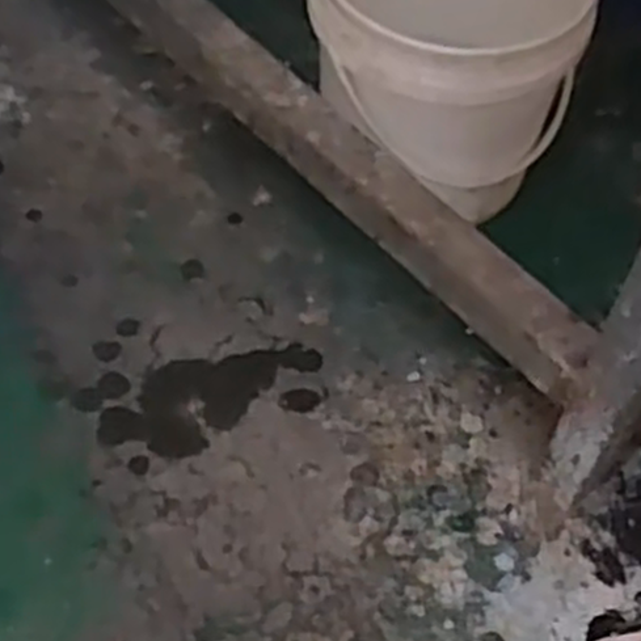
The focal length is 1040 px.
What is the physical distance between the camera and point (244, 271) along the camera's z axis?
0.94 meters

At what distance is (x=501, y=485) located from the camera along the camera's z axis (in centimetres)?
81.2

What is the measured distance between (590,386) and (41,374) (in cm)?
44.0

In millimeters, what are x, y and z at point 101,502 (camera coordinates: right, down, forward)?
(-169, 140, 788)

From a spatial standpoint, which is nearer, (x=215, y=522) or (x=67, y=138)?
(x=215, y=522)

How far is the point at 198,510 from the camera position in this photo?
79.0 cm

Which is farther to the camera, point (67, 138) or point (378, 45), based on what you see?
point (67, 138)

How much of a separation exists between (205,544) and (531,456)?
0.27 metres

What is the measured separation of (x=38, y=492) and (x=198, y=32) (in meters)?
0.39

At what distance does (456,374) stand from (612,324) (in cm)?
25.2

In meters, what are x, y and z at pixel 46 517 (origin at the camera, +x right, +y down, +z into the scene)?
(-0.210, 0.150, 0.782)

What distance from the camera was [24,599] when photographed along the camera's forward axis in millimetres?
737

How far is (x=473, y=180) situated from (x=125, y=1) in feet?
1.08

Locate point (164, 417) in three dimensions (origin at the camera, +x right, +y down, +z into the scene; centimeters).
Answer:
(-12.5, 7.9, 83.4)

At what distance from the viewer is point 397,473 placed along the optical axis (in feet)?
2.68

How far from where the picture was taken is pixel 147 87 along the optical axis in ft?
3.50

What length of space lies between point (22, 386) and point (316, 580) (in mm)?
292

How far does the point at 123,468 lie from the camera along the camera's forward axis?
0.81 m

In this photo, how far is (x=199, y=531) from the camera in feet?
2.55

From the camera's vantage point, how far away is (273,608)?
742 mm
